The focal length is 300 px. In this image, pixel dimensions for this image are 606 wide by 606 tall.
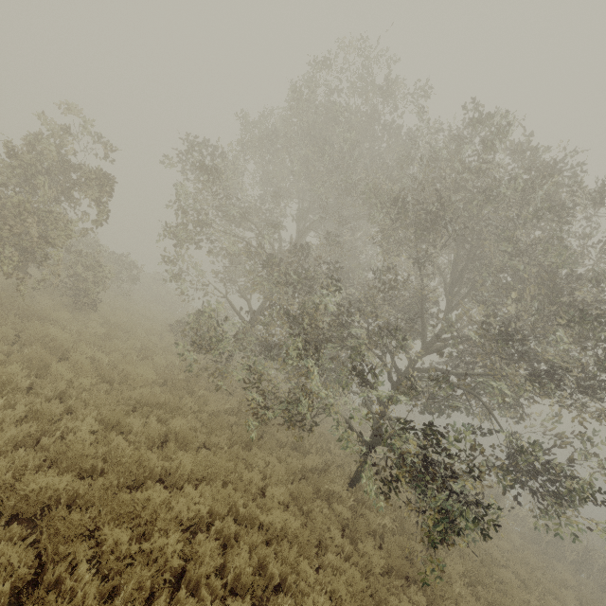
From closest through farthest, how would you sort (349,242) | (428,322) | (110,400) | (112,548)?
1. (112,548)
2. (110,400)
3. (428,322)
4. (349,242)

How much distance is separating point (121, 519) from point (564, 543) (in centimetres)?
2166

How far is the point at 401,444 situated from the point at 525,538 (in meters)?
15.0

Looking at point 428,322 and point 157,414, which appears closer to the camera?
point 157,414

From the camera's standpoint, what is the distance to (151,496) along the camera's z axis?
5.13 meters

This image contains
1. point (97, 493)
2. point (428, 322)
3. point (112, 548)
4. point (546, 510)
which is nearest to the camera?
point (112, 548)

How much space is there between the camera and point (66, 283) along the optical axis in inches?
527

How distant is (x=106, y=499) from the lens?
4824 millimetres

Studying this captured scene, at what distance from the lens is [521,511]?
58.9 ft

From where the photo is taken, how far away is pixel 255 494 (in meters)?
7.32

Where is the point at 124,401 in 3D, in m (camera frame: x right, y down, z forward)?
(-4.76, 2.61, 8.08)

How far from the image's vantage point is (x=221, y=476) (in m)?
6.82

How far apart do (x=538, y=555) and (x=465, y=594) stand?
1066 cm

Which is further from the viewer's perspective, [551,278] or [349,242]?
[349,242]

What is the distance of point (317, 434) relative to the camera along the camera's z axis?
13398 mm

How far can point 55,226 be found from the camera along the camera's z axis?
952 centimetres

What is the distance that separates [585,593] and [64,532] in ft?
59.3

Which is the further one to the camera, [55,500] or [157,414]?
[157,414]

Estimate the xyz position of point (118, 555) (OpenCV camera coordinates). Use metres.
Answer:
(-2.45, 3.36, 4.03)

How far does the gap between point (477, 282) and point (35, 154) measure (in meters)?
14.3

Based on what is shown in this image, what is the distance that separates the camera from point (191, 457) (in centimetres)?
637

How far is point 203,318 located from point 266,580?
27.2ft

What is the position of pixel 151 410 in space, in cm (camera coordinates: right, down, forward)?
(-399, 282, 795)
